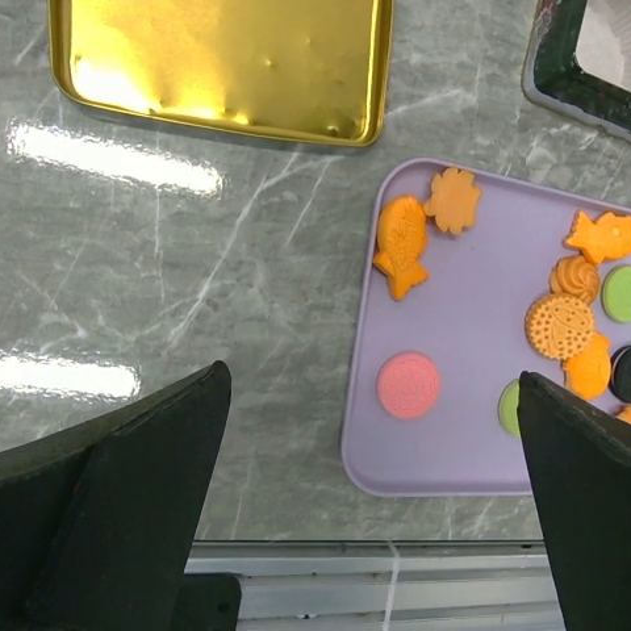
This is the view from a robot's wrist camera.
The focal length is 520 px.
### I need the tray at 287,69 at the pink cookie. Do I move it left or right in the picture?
Right

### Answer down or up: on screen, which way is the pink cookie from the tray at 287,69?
Down

